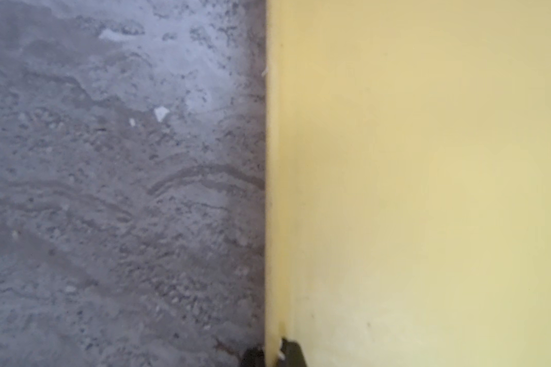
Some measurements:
(1) Please say if the yellow tray seen at (508, 87) is on the left or right of the tool. Tell me briefly.
Solution: Right!
(2) How far ahead, along the approach direction, is the yellow tray seen at (508, 87) from the gripper fingers (centimetres)? Tell me briefly.
Solution: Something like 3.1 cm.
